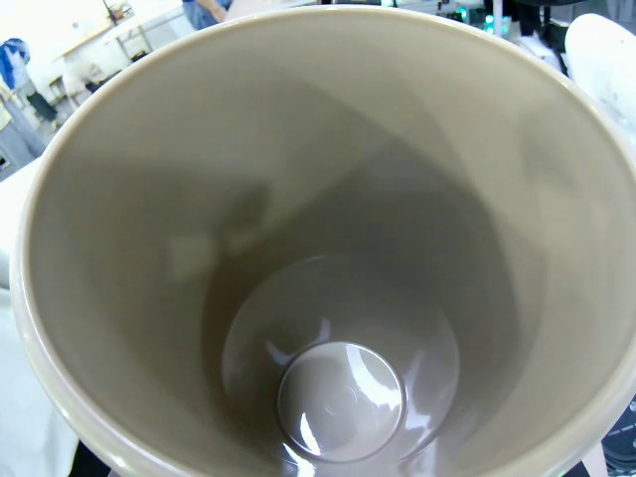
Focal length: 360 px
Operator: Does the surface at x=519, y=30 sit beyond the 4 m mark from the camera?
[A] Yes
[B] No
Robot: B
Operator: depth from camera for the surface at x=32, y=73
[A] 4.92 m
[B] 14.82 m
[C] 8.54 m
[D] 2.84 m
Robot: D
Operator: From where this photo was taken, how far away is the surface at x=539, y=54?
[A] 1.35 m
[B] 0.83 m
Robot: A
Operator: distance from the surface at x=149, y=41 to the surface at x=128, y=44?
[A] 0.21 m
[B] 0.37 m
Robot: A
